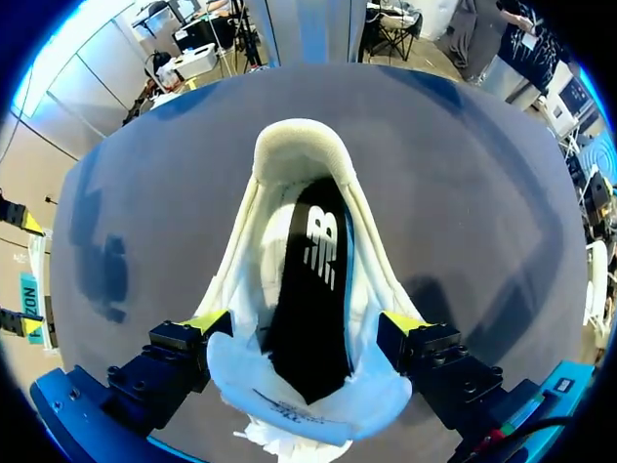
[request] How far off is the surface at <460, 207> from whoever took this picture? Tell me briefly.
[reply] It's 193 mm away.
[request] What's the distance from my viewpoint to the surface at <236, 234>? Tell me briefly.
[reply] It's about 107 mm away.
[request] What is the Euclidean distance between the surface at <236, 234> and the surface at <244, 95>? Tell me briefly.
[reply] It's about 261 mm.
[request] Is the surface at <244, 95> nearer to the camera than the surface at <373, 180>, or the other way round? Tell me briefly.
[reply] Should be the surface at <373, 180>.
